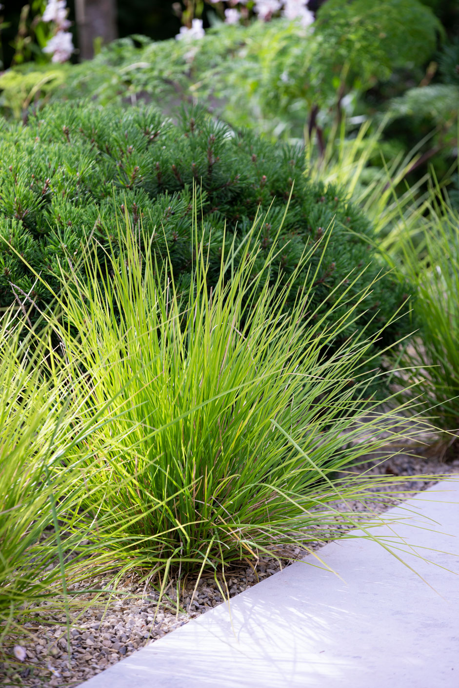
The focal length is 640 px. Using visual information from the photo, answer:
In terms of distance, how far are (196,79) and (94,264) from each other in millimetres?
3652

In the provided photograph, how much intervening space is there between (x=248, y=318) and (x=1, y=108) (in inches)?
205

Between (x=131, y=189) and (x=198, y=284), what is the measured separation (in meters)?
0.69

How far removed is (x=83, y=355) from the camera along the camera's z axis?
170 centimetres

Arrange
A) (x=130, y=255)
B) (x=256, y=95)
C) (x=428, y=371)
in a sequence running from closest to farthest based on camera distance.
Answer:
(x=130, y=255) < (x=428, y=371) < (x=256, y=95)

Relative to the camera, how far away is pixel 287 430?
5.83ft

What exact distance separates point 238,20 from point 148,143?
17.0ft

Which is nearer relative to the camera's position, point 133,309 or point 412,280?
point 133,309

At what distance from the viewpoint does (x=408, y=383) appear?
9.09 ft

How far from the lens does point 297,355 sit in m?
2.05

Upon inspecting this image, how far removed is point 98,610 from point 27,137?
5.63 feet

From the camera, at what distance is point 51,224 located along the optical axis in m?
2.03

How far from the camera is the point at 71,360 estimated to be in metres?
1.69

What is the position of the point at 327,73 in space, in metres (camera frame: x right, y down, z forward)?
(0.75, -2.08, 4.89)

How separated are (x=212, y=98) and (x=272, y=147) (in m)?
3.96

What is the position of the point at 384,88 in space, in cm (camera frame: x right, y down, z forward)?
(189, -312, 777)

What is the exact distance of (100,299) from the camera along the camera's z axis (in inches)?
70.6

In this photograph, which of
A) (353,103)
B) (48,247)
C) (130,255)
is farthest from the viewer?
(353,103)

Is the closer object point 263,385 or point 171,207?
point 263,385

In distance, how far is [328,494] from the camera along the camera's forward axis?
1.74 m

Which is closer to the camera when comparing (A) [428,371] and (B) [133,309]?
(B) [133,309]

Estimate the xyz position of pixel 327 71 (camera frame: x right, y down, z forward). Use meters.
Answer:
(0.75, -2.08, 4.87)

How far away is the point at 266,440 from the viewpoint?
5.77ft
